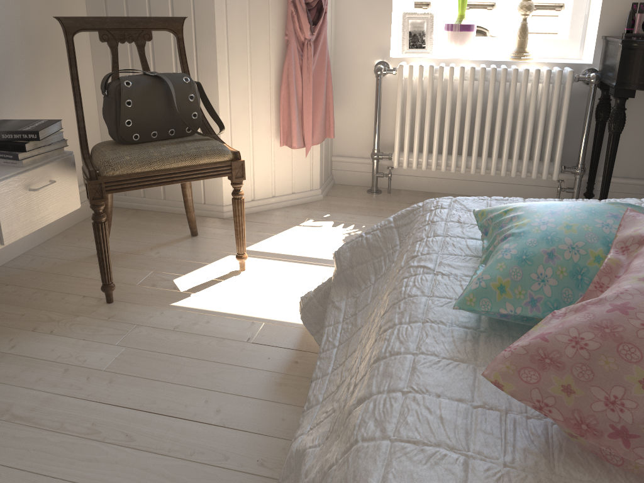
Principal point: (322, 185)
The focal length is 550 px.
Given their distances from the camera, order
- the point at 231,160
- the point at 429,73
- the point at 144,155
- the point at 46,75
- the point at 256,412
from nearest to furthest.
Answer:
the point at 256,412 → the point at 144,155 → the point at 231,160 → the point at 46,75 → the point at 429,73

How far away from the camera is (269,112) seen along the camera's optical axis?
255 cm

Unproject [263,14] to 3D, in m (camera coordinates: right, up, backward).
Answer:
(-0.25, 0.74, -2.41)

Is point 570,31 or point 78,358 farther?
point 570,31

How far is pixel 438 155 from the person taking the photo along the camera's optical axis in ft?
9.17

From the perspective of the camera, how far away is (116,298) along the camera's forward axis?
1852 mm

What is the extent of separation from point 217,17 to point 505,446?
2.08 m

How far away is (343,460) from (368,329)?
0.44 metres

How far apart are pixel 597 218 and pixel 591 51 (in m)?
2.12

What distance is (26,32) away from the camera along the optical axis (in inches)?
83.2

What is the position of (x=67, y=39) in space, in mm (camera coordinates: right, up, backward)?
(-903, 517, -1969)

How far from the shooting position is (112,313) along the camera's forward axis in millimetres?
1761

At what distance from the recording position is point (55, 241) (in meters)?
2.29

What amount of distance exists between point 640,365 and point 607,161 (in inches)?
83.2

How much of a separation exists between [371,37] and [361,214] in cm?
91

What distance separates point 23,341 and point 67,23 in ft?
3.56

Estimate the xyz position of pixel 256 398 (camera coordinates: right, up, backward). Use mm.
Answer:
(-165, -533, -1389)

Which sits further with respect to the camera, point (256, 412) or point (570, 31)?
point (570, 31)

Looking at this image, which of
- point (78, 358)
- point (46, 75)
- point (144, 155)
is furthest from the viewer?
point (46, 75)

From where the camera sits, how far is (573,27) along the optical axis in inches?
110

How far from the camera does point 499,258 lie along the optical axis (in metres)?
0.81

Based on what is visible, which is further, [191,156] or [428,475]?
[191,156]

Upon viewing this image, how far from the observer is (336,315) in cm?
126
